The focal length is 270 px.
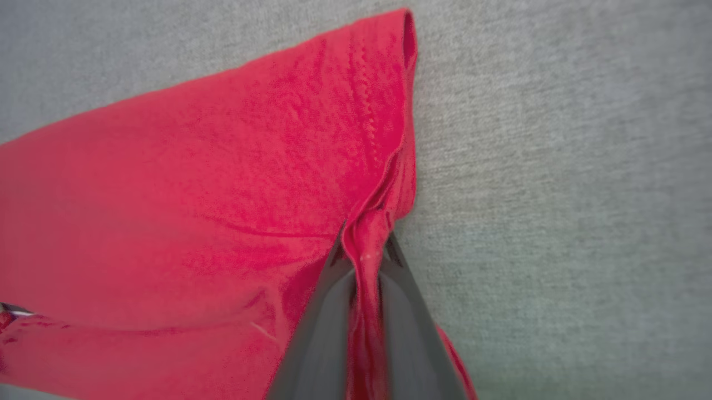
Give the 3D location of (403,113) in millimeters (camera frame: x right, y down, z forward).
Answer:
(16, -28, 89)

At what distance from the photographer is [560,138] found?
0.256 feet

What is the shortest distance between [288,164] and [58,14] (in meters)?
0.18

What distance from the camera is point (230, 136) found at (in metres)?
0.11

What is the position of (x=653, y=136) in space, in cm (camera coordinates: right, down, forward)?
(8.3, -1.7, 7.2)

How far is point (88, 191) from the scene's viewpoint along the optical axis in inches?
5.19

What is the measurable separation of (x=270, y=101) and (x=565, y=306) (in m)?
0.12

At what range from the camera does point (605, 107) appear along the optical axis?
75mm

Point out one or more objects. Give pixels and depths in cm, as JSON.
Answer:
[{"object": "garment", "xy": [222, 167], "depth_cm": 11.2}]

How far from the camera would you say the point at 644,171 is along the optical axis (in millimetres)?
72

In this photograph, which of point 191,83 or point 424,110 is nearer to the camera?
point 424,110

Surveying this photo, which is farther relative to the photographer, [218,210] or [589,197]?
[218,210]

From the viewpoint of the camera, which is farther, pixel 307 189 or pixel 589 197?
pixel 307 189

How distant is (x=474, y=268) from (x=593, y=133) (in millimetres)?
52

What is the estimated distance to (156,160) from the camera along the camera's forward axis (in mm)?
119

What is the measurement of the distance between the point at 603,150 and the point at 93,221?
21.2cm

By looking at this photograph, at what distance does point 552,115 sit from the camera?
7.9cm

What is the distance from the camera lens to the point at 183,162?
116 mm
